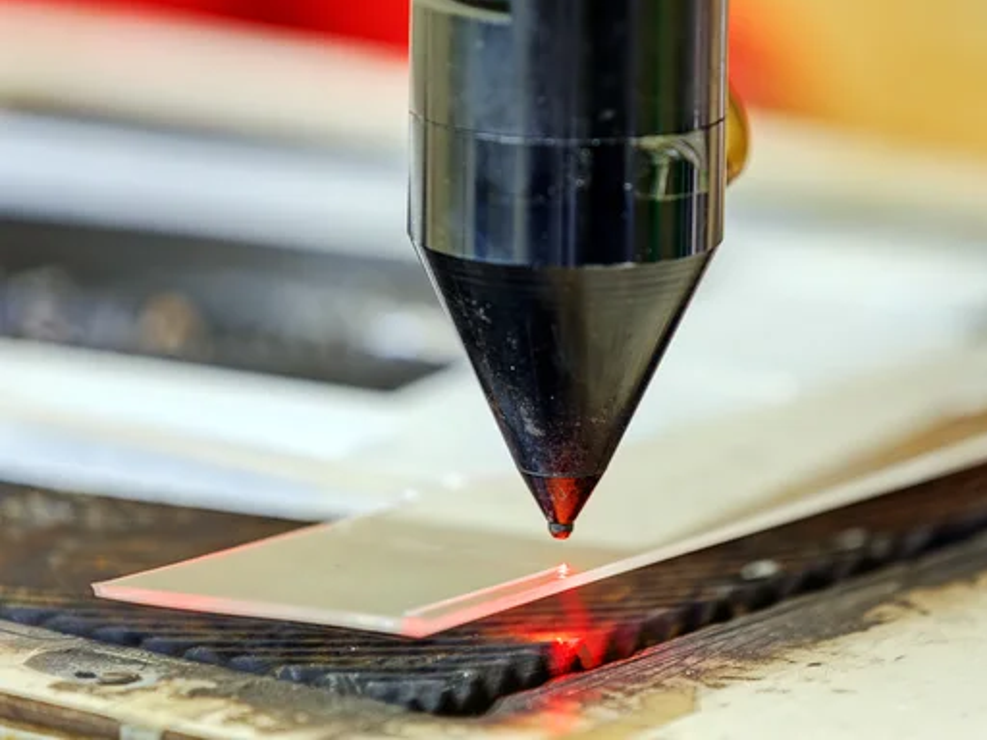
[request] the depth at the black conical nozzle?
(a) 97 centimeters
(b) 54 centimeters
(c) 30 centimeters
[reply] (c)
